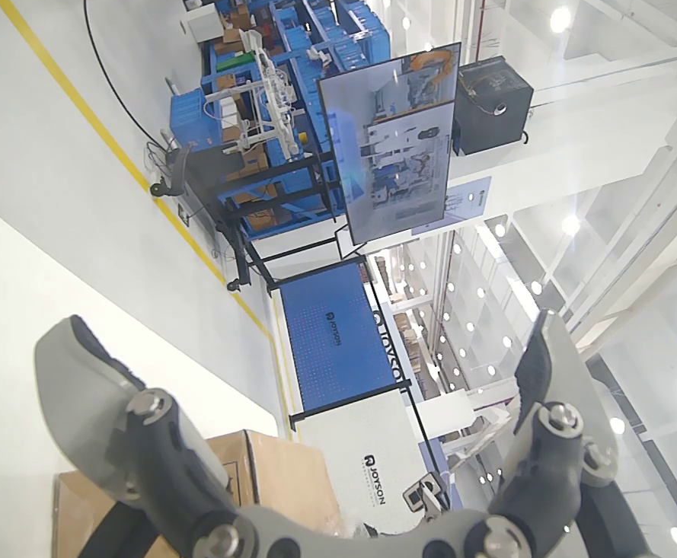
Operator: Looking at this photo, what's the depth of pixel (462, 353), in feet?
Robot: 21.5
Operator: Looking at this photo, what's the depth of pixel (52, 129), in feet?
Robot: 4.6
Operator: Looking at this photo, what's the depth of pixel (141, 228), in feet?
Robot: 6.1
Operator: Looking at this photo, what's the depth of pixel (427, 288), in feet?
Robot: 20.4
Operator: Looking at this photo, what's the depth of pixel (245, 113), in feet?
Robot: 11.0
